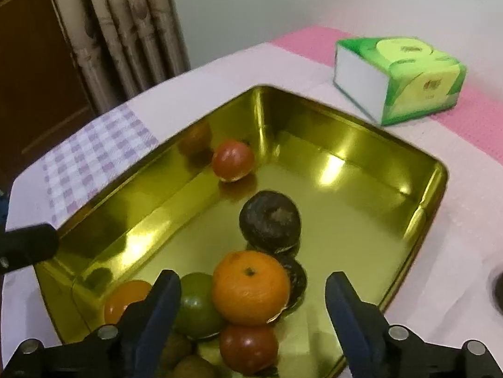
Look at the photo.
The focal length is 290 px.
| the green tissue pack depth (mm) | 220 |
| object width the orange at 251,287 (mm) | 36 |
